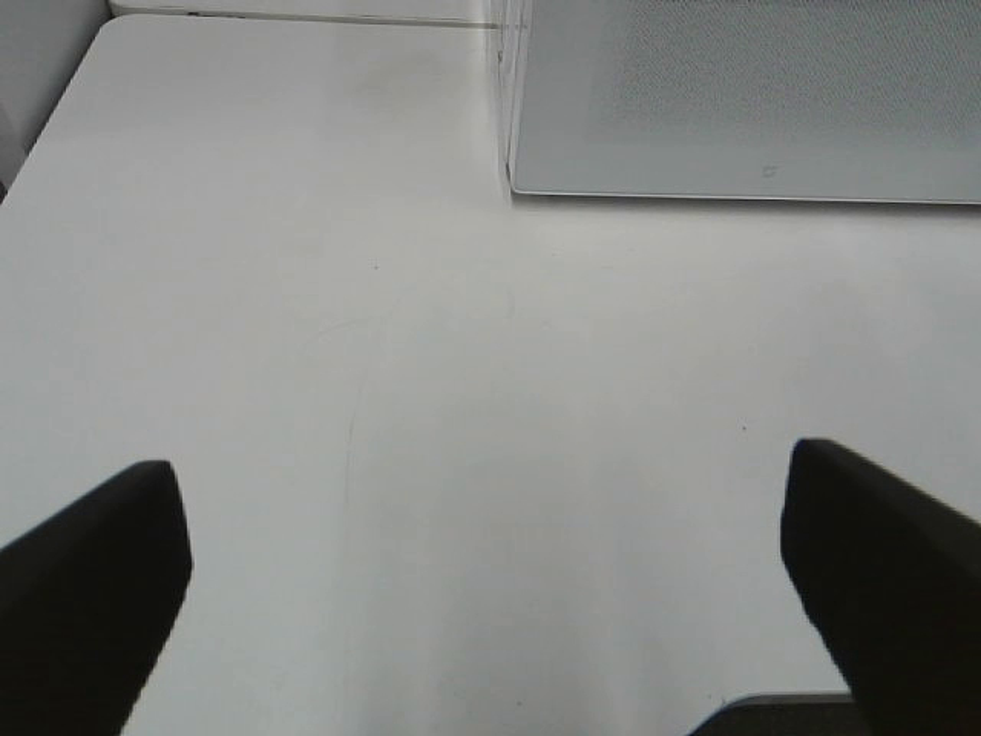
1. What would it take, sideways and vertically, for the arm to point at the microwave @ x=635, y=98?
Needs 0.100 m to the right and 0.041 m up to point at the microwave.
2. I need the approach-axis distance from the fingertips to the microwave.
About 0.405 m along the axis.
